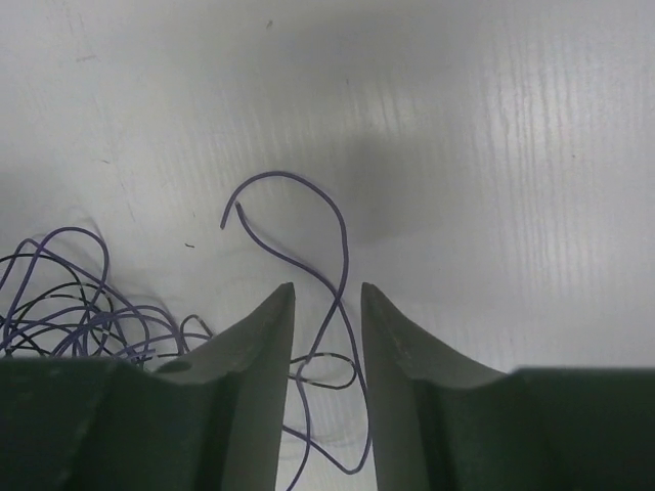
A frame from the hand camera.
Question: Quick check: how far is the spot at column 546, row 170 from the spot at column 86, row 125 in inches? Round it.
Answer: 8 in.

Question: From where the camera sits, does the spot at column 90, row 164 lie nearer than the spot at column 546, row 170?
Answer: Nope.

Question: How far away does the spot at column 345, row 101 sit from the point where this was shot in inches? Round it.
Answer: 7 in.

